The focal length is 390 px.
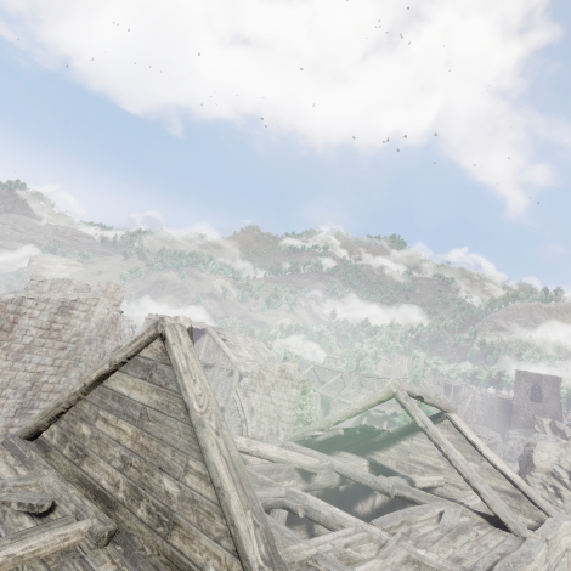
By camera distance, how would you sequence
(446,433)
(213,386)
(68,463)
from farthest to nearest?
(213,386) → (446,433) → (68,463)

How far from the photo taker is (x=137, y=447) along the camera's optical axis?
6.71 meters

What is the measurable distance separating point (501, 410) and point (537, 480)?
4222 cm

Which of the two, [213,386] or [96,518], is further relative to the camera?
[213,386]

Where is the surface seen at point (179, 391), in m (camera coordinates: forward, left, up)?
(6.43, 1.60, -1.65)

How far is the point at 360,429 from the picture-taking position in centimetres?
1604

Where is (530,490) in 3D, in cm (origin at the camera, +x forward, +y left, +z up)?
(1378, -899, -747)

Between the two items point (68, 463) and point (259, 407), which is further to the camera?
point (259, 407)

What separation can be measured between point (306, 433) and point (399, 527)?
6.22 m

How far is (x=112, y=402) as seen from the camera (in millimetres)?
7681

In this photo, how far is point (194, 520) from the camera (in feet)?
17.6

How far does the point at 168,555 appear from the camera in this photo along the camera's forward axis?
5.51m

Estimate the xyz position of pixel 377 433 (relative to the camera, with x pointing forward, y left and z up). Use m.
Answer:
(17.34, -4.19, -6.54)

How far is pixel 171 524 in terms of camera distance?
564 centimetres

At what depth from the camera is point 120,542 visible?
602cm

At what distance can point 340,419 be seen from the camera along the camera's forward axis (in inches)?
580

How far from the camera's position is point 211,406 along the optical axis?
6020 millimetres

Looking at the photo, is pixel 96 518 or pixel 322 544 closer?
pixel 96 518

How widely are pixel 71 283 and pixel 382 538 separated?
91.2 feet

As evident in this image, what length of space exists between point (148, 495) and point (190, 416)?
131 centimetres

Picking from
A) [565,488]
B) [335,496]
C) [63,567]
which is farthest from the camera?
[565,488]

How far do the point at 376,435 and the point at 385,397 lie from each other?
453 centimetres

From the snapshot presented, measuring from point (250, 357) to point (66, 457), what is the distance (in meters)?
28.5
